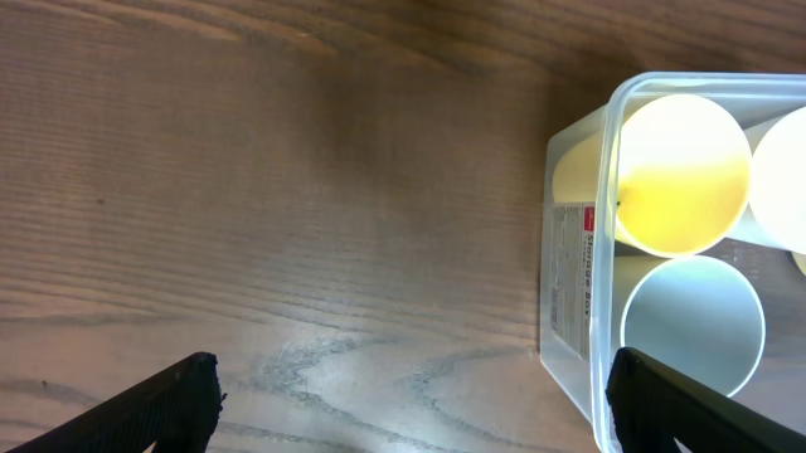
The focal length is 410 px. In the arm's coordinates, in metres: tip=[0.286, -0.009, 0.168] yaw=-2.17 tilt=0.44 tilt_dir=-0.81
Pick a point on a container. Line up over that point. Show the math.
Container: at (760, 96)
Spot straight below the gripper: (377, 271)
Offset right in the image ≈ 0.181 m
Offset up in the image ≈ 0.097 m
Image right, in the arm's axes = (cos(yaw), sin(yaw)) = (cos(-2.17), sin(-2.17)) = (-0.564, -0.826)
Image up, in the arm's axes = (-sin(yaw), cos(yaw)) = (0.826, -0.564)
Move = offset right × image right + offset up × image up = 0.181 × (-0.564, -0.826) + 0.097 × (0.826, -0.564) = (-0.022, -0.204) m
Goal = tip + move = (0.286, -0.009) + (-0.022, -0.204) = (0.264, -0.213) m
Distance to move = √((-0.022)² + (-0.204)²) = 0.205 m
Lined up to begin with (within 0.02 m)? 0.205 ≥ 0.02, so no
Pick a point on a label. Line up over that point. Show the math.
Label: at (572, 214)
Spot straight below the gripper: (377, 271)
Offset right in the image ≈ 0.107 m
Offset up in the image ≈ 0.039 m
Image right, in the arm's axes = (cos(yaw), sin(yaw)) = (cos(-2.17), sin(-2.17)) = (-0.564, -0.826)
Image up, in the arm's axes = (-sin(yaw), cos(yaw)) = (0.826, -0.564)
Move = offset right × image right + offset up × image up = 0.107 × (-0.564, -0.826) + 0.039 × (0.826, -0.564) = (-0.028, -0.110) m
Goal = tip + move = (0.286, -0.009) + (-0.028, -0.110) = (0.258, -0.119) m
Distance to move = √((-0.028)² + (-0.110)²) = 0.114 m
Lined up to begin with (within 0.02 m)? 0.114 ≥ 0.02, so no
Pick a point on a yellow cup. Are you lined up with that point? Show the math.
Yellow cup: at (684, 150)
Spot straight below the gripper: (377, 271)
Offset right in the image ≈ 0.163 m
Offset up in the image ≈ 0.075 m
Image right, in the arm's axes = (cos(yaw), sin(yaw)) = (cos(-2.17), sin(-2.17)) = (-0.564, -0.826)
Image up, in the arm's axes = (-sin(yaw), cos(yaw)) = (0.826, -0.564)
Move = offset right × image right + offset up × image up = 0.163 × (-0.564, -0.826) + 0.075 × (0.826, -0.564) = (-0.030, -0.177) m
Goal = tip + move = (0.286, -0.009) + (-0.030, -0.177) = (0.256, -0.186) m
Distance to move = √((-0.030)² + (-0.177)²) = 0.180 m
Lined up (within 0.02 m)? 0.180 ≥ 0.02, so no
